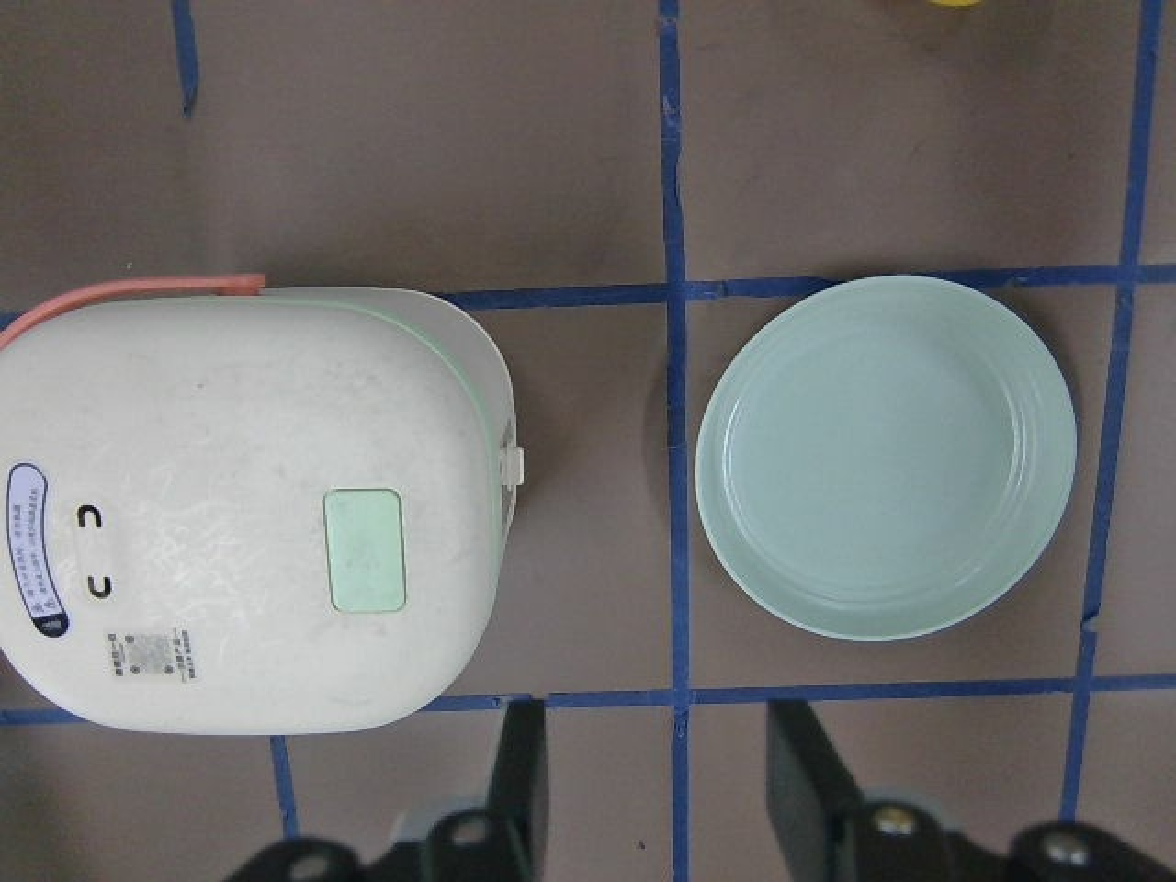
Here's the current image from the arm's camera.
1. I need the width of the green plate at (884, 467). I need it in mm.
202
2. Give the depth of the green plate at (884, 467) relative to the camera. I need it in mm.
472
